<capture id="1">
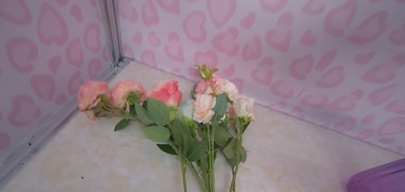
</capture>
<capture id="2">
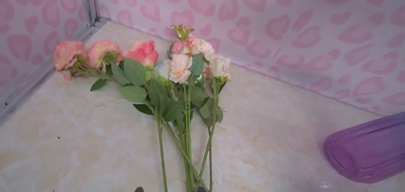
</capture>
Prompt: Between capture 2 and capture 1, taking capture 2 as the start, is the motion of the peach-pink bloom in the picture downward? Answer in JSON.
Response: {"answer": "yes"}

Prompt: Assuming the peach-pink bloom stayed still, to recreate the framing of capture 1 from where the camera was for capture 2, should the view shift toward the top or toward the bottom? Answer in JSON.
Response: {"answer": "toward the top"}

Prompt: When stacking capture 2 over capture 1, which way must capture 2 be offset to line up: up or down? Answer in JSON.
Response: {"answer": "down"}

